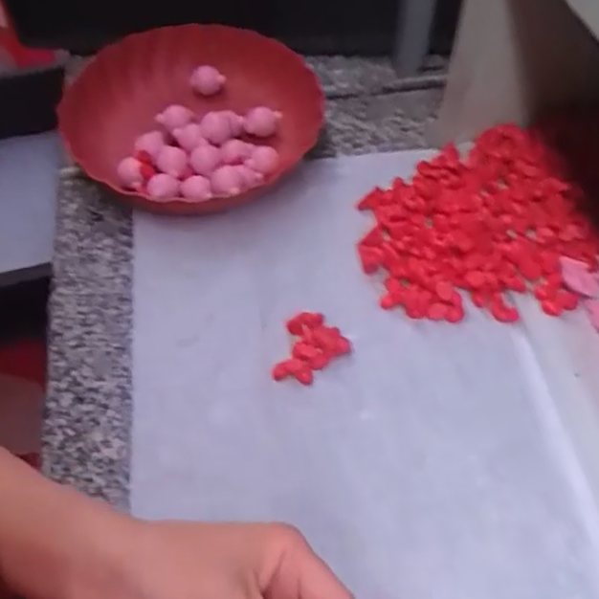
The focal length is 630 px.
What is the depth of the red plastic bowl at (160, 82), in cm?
62.1
